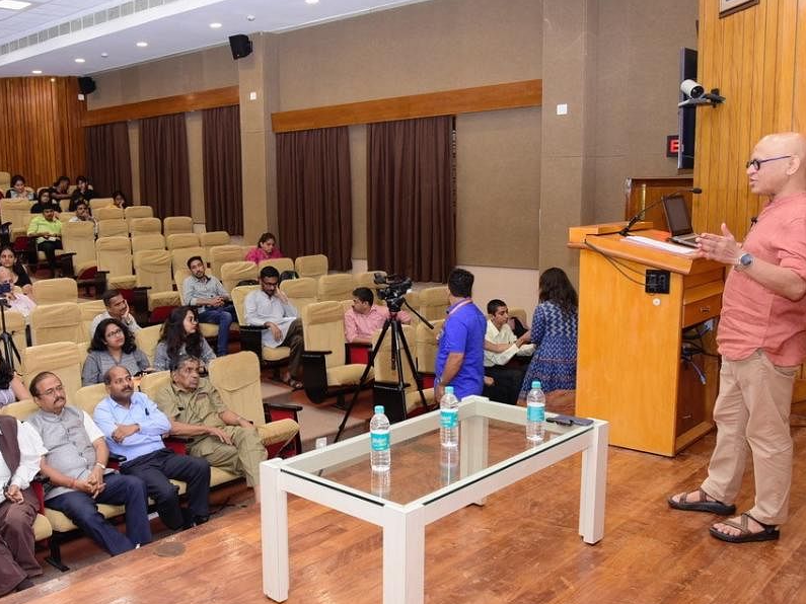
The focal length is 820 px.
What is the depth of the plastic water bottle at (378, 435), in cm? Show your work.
Opposite edges: (379, 404), (379, 473)
True span ~ 23.3 cm
Span in the image = 473 - 404 = 69 px
Depth = focal length * true span / span in the image = 820 * 23.3 / 69 = 276.9 cm
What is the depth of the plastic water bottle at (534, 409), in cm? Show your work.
Opposite edges: (536, 380), (536, 444)
True span ~ 24.0 cm
Span in the image = 444 - 380 = 64 px
Depth = focal length * true span / span in the image = 820 * 24.0 / 64 = 307.5 cm
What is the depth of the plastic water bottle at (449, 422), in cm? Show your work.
Opposite edges: (449, 386), (450, 450)
True span ~ 23.7 cm
Span in the image = sqrt((450 - 449)**2 + (450 - 386)**2) = 64 px
Depth = focal length * true span / span in the image = 820 * 23.7 / 64 = 303.7 cm
